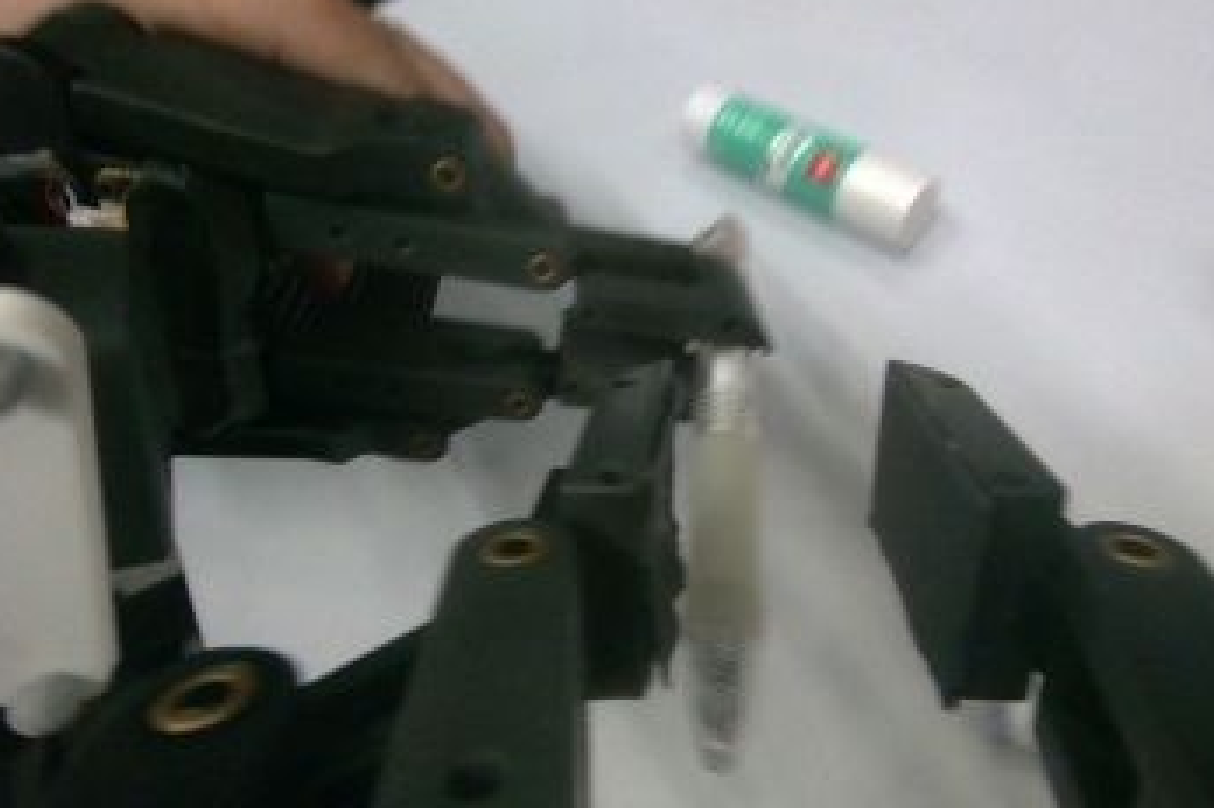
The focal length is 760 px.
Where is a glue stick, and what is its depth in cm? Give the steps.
Position in the image: (823, 169)
Edge pixels: (686, 108), (928, 219)
Size in the image = √((928 − 686)² + (219 − 108)²) = 266 px
Physical size ≈ 9.7 cm
Distance from the camera = focal length × physical size / size in the image = 760 × 9.7 / 266 = 27.7 cm
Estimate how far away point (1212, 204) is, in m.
0.246
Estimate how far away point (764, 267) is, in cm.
26.5
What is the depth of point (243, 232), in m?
0.122
